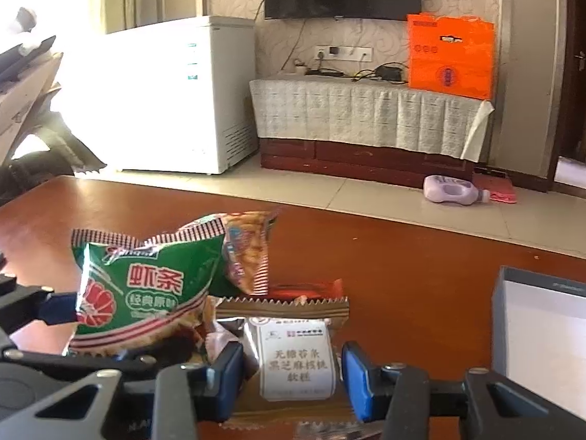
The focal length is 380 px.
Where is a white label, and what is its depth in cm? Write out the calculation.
Pixel: (297, 363)
Edge pixels: (259, 359), (332, 358)
Size in the image = sqrt((332 - 259)^2 + (359 - 358)^2) = 73 px
Physical size: about 2.3 cm
Depth = focal length * physical size / size in the image = 380 * 2.3 / 73 = 12.0 cm
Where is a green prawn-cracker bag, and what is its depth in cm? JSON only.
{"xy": [136, 298], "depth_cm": 19.1}
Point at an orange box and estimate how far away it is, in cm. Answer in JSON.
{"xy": [451, 52], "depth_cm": 141.2}
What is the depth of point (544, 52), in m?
1.492
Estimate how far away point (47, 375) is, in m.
0.124
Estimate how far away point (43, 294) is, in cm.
18.4
